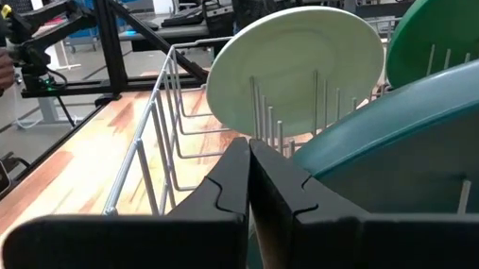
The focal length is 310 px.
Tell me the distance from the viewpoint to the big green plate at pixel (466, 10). Roughly 16.2 inches from the viewpoint.
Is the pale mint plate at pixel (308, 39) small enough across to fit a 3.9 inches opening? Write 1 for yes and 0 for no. 0
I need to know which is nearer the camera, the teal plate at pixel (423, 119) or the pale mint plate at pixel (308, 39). That would be the teal plate.
